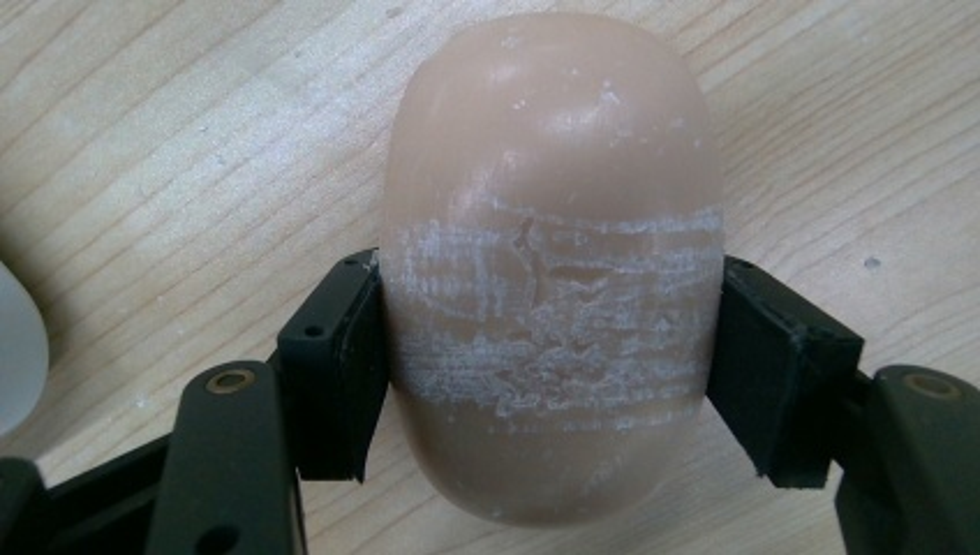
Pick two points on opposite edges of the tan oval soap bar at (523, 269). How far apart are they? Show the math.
Actual size ≈ 4.9 cm
Edge pixels: (382, 269), (719, 269)
Apparent size = 719 - 382 = 337 px
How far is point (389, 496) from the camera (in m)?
0.114
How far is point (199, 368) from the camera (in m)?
0.107
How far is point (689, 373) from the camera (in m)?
0.074
